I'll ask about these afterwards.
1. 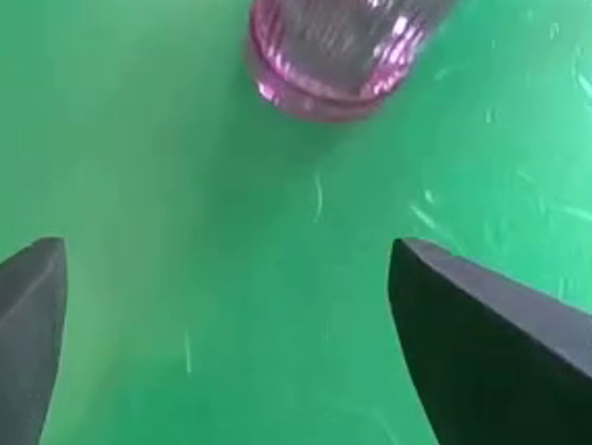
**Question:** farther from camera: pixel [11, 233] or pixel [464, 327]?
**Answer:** pixel [11, 233]

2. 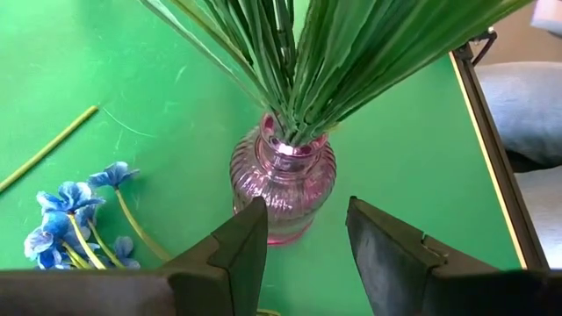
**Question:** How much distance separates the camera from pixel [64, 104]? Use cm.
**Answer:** 25.4 cm

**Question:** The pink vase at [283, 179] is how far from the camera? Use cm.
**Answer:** 13.7 cm

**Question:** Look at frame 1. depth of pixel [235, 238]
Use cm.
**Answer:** 24.2 cm

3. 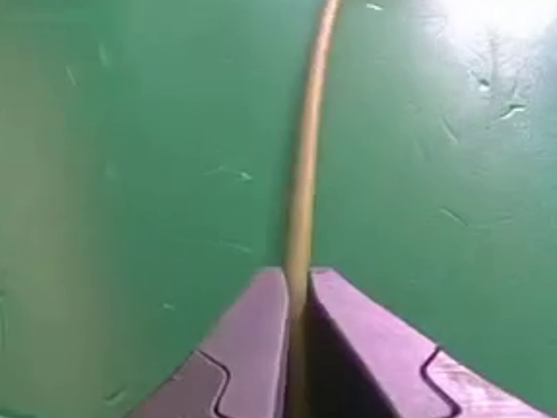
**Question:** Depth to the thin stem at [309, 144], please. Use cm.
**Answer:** 12.6 cm

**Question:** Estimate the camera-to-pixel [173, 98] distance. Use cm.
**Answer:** 13.2 cm

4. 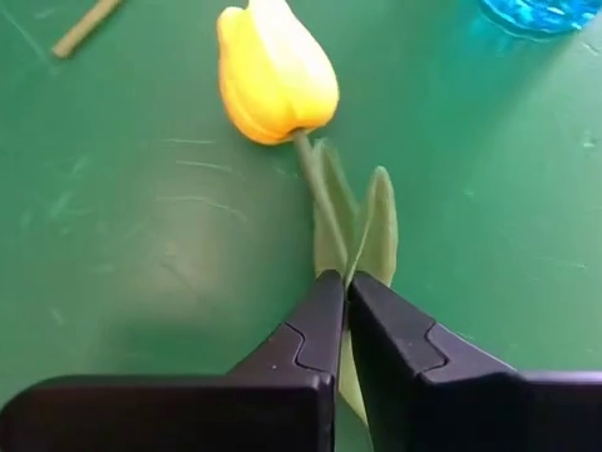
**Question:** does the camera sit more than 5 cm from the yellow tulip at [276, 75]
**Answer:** yep

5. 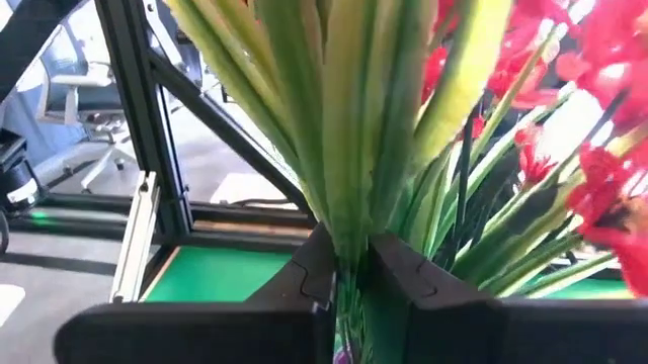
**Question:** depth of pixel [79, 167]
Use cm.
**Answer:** 222.5 cm

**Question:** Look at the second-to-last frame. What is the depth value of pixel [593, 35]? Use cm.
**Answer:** 16.6 cm

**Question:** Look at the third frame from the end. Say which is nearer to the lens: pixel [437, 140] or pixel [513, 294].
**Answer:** pixel [513, 294]

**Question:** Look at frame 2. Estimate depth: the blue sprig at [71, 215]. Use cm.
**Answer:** 17.1 cm

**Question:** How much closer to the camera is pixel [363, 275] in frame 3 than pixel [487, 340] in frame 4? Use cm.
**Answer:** 3.6 cm

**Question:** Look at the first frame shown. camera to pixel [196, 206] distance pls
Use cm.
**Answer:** 24.2 cm

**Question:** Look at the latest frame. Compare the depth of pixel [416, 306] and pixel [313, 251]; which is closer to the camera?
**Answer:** pixel [416, 306]

